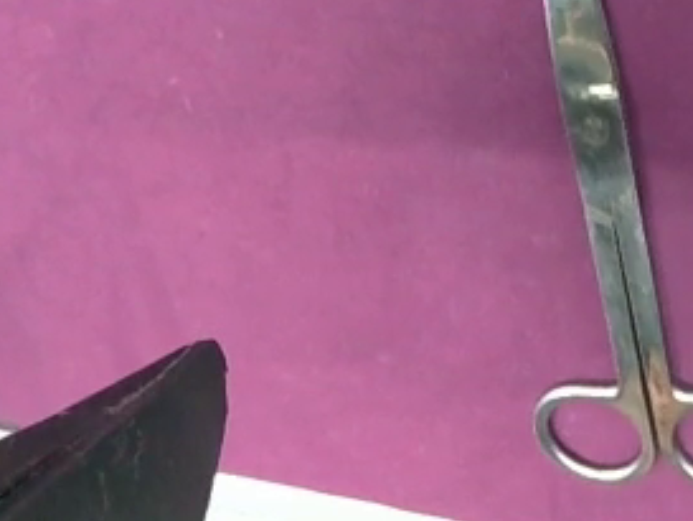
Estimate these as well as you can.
- Less than 8.2 cm between the lens and the point at (605, 19)? Reply YES or NO.
- NO
- The point at (112, 351) vs the point at (615, 308): is the first one nearer the camera? Reply YES or NO.
- NO
- the depth at the point at (536, 509)? (in centimeters) Reply in plain English.
- About 23.0 cm from the camera.
